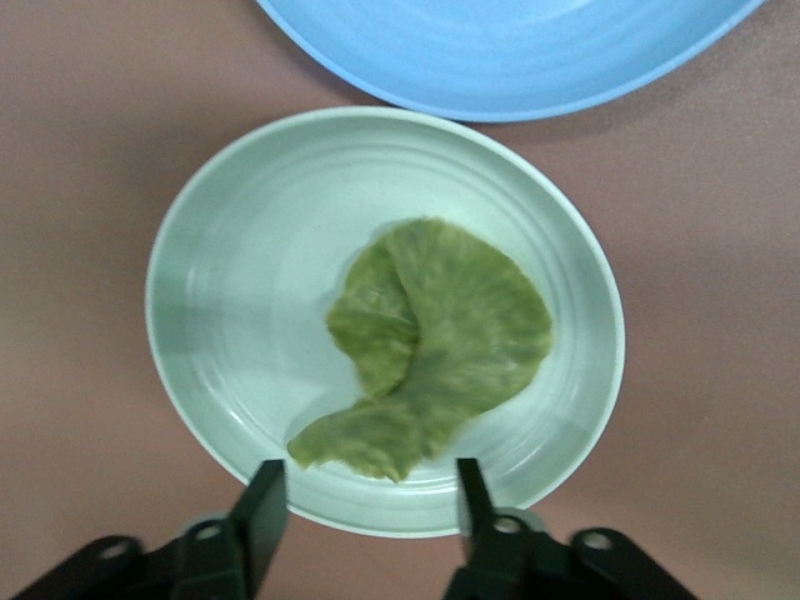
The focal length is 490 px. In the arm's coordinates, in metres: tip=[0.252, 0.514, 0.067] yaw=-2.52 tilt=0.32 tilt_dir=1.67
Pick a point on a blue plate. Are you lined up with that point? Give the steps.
Blue plate: at (484, 61)
Spot straight below the gripper: (399, 381)
Error right in the image: about 0.031 m
Error up in the image: about 0.131 m
Image right, in the arm's axes = (cos(yaw), sin(yaw)) = (cos(-2.52), sin(-2.52)) = (-0.813, -0.582)
Image up, in the arm's axes = (-sin(yaw), cos(yaw)) = (0.582, -0.813)
Move = error right * image right + error up * image up = 0.031 * (-0.813, -0.582) + 0.131 * (0.582, -0.813) = (0.051, -0.125) m
New position = tip + move = (0.252, 0.514) + (0.051, -0.125) = (0.303, 0.389) m
Length of the move = sqrt(0.051^2 + (-0.125)^2) = 0.135 m
Lined up (within 0.02 m)? 0.135 >= 0.02, so no
